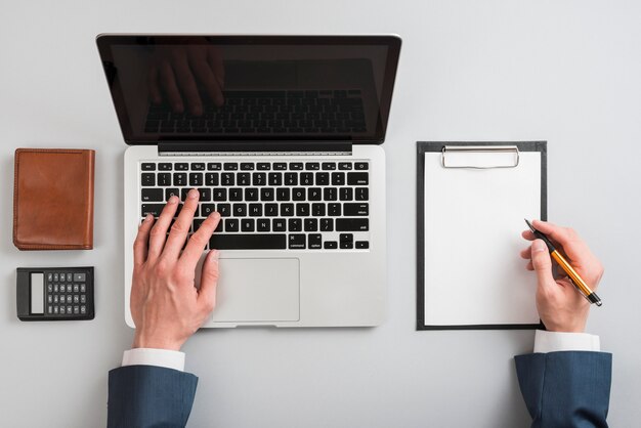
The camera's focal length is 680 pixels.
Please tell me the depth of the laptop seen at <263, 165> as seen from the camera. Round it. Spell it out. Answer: eighty-two centimetres
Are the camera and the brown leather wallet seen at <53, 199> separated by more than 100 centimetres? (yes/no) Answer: no
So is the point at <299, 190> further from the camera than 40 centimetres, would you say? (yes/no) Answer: yes
